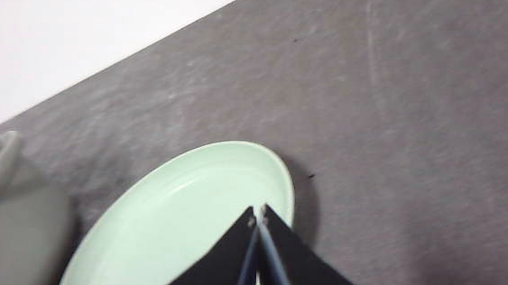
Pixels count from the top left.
The lateral correction needed for the plate at (166, 222) is to the left.
Only counting the approach direction, the plate at (166, 222) is forward of the fingertip plane by 185 mm.
